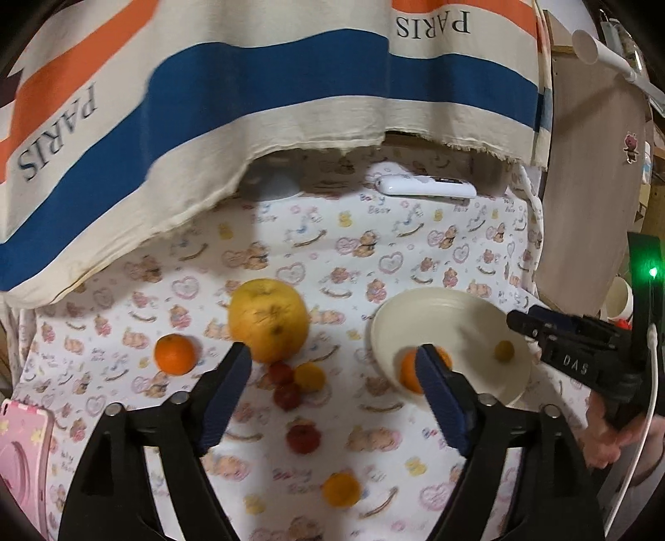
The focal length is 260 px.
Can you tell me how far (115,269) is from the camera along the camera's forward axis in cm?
22.9

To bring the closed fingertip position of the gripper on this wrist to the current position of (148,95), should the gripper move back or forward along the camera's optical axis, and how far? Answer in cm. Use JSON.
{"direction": "back", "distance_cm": 2.7}

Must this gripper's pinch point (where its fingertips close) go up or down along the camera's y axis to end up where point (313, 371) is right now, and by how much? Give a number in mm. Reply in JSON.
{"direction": "down", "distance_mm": 52}

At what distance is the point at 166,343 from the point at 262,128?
0.234m

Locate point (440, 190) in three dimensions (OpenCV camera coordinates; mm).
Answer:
(138, -110, 288)

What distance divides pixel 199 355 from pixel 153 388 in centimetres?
7.2

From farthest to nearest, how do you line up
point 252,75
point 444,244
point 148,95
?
point 444,244 > point 252,75 > point 148,95

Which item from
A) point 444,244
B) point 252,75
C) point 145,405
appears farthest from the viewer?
point 444,244

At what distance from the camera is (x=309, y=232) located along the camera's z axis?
0.918 feet

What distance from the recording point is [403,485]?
148 mm

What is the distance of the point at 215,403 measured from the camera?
0.241 feet

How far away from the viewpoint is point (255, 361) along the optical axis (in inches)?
9.46

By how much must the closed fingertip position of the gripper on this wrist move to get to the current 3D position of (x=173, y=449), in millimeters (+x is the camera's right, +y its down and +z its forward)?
(-43, 12, -83)

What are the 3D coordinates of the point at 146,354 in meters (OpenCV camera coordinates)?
(-0.234, 0.097, 0.250)

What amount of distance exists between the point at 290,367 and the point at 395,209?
215 mm

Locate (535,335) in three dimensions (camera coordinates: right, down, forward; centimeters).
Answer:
(17.0, 4.8, 15.8)

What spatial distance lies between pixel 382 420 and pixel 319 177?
0.311 meters

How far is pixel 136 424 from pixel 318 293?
0.279m

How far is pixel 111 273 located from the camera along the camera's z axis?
23.0cm

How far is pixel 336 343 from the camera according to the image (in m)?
0.288

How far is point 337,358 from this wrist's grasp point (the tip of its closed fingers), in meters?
0.148

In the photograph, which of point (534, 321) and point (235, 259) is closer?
point (534, 321)

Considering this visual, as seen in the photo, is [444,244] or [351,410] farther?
[444,244]

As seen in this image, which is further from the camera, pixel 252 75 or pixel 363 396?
pixel 363 396

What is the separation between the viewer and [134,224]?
167 millimetres

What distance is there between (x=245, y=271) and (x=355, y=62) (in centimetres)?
24.7

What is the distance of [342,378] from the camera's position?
245mm
